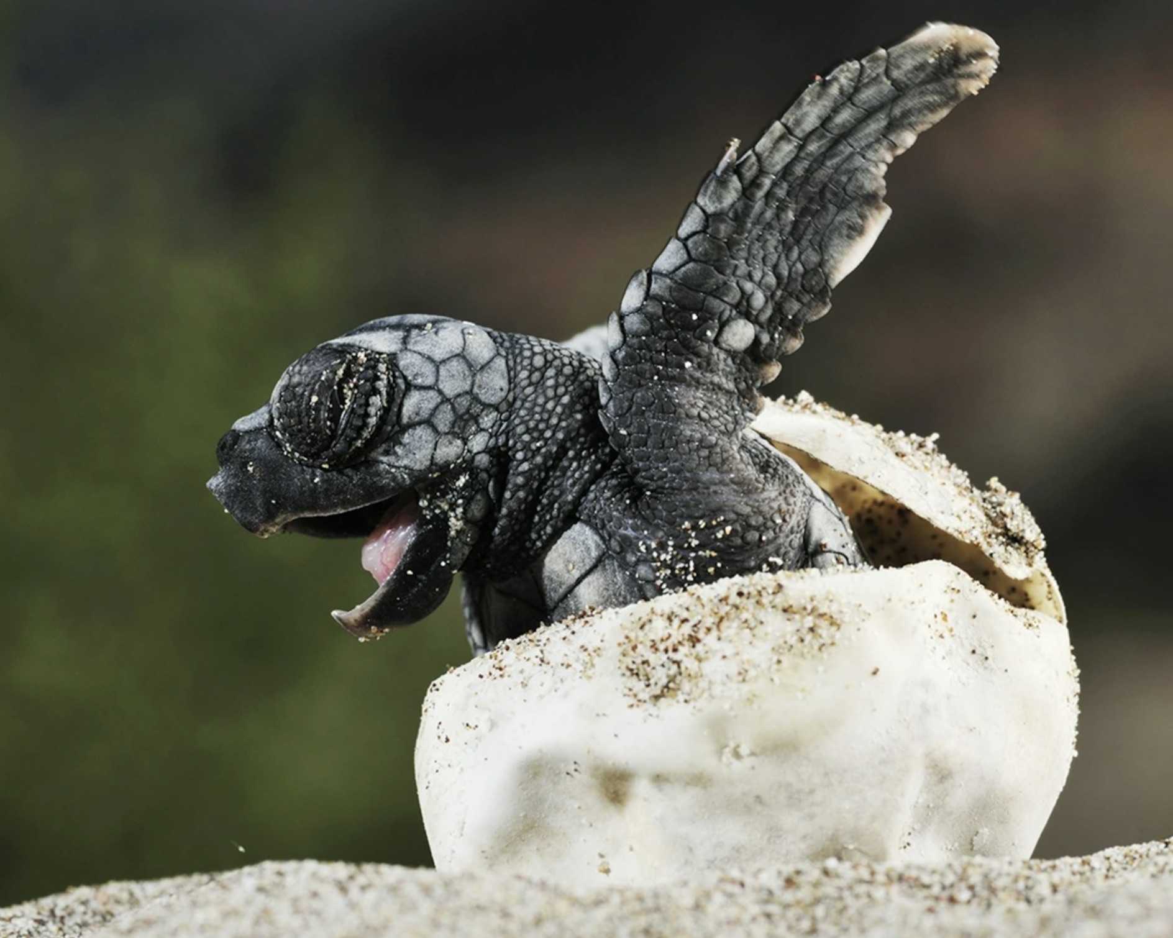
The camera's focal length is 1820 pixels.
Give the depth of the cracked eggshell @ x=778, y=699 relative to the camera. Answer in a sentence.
The distance between the lens and the cracked eggshell @ x=778, y=699 is 0.102 meters.
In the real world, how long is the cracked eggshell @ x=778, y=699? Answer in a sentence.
The physical length of the cracked eggshell @ x=778, y=699 comes to roughly 0.038 meters.
